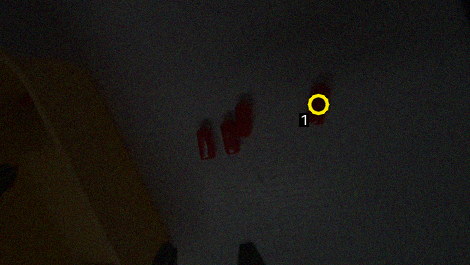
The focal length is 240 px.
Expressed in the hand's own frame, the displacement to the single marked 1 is 0.07 meters to the right, 0.03 meters up and 0.08 meters forward.
